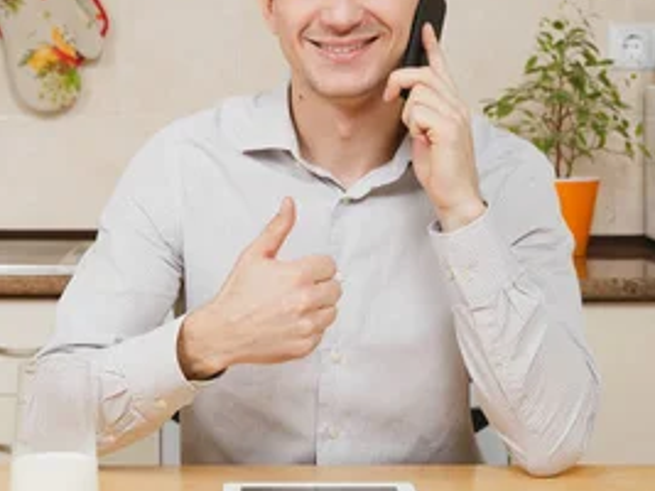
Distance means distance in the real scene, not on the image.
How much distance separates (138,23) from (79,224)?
17.8 inches

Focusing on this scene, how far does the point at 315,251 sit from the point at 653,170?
1.42 meters

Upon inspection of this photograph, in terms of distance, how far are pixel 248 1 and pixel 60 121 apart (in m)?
0.48

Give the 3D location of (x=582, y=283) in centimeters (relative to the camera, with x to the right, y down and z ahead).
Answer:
(43, 6, 266)

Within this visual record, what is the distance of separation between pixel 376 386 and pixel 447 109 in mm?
383

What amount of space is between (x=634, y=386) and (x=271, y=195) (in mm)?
993

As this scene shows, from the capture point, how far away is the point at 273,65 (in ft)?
10.8

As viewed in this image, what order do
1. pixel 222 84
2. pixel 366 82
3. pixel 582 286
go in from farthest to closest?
1. pixel 222 84
2. pixel 582 286
3. pixel 366 82

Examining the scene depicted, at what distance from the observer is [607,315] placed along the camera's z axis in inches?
106

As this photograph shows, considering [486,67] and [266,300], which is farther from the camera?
[486,67]

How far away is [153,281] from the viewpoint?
6.33ft

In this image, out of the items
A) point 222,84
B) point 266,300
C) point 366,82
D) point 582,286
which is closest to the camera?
point 266,300

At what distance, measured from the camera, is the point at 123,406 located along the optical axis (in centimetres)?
167

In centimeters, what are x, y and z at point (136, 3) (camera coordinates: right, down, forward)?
(-41, -52, 326)

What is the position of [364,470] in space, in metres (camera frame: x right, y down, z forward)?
(0.04, 0.23, 1.60)

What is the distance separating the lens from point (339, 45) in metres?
1.84

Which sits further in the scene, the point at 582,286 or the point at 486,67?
the point at 486,67

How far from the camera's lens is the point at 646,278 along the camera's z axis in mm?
2702

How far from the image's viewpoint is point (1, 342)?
107 inches

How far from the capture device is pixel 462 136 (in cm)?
169

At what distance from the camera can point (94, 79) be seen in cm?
327

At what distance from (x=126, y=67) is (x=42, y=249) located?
456mm

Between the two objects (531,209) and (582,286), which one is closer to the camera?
(531,209)
